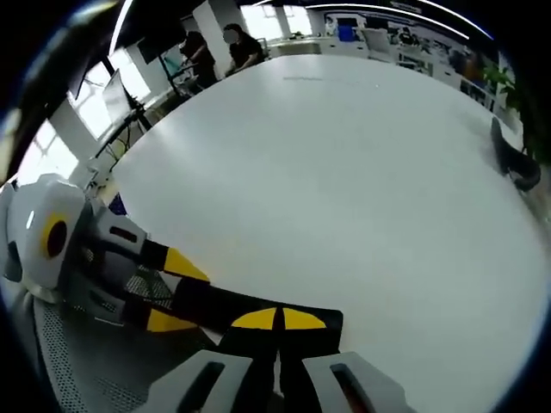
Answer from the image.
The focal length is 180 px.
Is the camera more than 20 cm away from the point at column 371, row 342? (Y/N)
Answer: N
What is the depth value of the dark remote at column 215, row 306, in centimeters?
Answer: Depth: 13.9 cm.
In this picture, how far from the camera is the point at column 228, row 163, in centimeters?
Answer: Roughly 25.2 cm.
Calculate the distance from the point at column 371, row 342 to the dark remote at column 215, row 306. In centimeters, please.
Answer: About 13.4 cm apart.
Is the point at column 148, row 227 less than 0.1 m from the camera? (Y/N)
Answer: N
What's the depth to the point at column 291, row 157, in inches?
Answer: 8.9 in or so.
